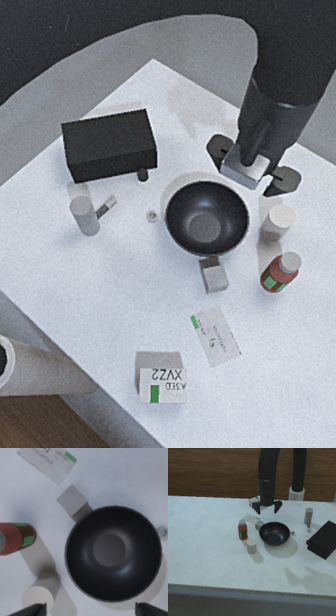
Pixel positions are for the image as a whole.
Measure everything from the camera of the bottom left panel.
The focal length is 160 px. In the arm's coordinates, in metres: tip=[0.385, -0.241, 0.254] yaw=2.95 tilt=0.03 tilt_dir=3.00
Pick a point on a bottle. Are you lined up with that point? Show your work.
Bottle: pixel (3, 538)
Going straight down, the gripper lands at: (88, 555)
Offset right in the image ≈ -0.097 m
Offset up in the image ≈ 0.040 m
Image right, in the arm's axes = (cos(yaw), sin(yaw)) = (cos(2.95), sin(2.95)) = (-0.982, 0.190)
Image up, in the arm's axes = (-sin(yaw), cos(yaw)) = (-0.190, -0.982)
Move = offset right × image right + offset up × image up = -0.097 × (-0.982, 0.190) + 0.040 × (-0.190, -0.982) = (0.088, -0.058) m
Target = tip + move = (0.385, -0.241) + (0.088, -0.058) = (0.473, -0.299) m
Length of the move = √(0.088² + (-0.058)²) = 0.105 m
Lined up (within 0.02 m)? 0.105 ≥ 0.02, so no
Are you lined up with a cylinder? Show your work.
Cylinder: pixel (42, 591)
Going straight down, the gripper lands at: (88, 555)
Offset right in the image ≈ -0.066 m
Offset up in the image ≈ -0.038 m
Image right, in the arm's axes = (cos(yaw), sin(yaw)) = (cos(2.95), sin(2.95)) = (-0.982, 0.190)
Image up, in the arm's axes = (-sin(yaw), cos(yaw)) = (-0.190, -0.982)
Move = offset right × image right + offset up × image up = -0.066 × (-0.982, 0.190) + (-0.038) × (-0.190, -0.982) = (0.072, 0.025) m
Target = tip + move = (0.385, -0.241) + (0.072, 0.025) = (0.457, -0.216) m
Length of the move = √(0.072² + 0.025²) = 0.076 m
Lined up (within 0.02 m)? 0.076 ≥ 0.02, so no
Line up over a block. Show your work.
Block: pixel (72, 500)
Going straight down, the gripper lands at: (88, 555)
Offset right in the image ≈ -0.024 m
Offset up in the image ≈ 0.091 m
Image right, in the arm's axes = (cos(yaw), sin(yaw)) = (cos(2.95), sin(2.95)) = (-0.982, 0.190)
Image up, in the arm's axes = (-sin(yaw), cos(yaw)) = (-0.190, -0.982)
Move = offset right × image right + offset up × image up = -0.024 × (-0.982, 0.190) + 0.091 × (-0.190, -0.982) = (0.006, -0.094) m
Target = tip + move = (0.385, -0.241) + (0.006, -0.094) = (0.391, -0.335) m
Length of the move = √(0.006² + (-0.094)²) = 0.094 m
Lined up before moving (within 0.02 m)? 0.094 ≥ 0.02, so no
